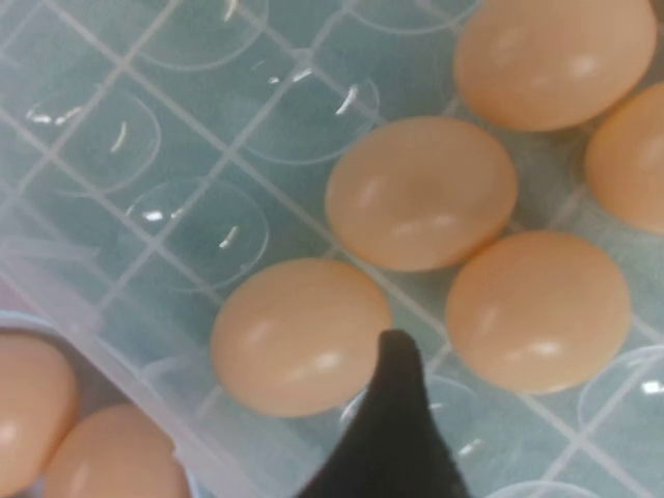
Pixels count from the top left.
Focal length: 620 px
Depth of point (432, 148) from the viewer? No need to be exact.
about 0.17 m
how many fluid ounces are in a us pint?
there are 16 us fluid ounces in a us pint.
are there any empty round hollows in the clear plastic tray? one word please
yes
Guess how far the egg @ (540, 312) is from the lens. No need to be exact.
about 0.16 m
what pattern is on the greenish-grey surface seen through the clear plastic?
it has a grid of pale crossing lines.
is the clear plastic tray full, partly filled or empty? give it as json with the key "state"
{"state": "partly filled"}
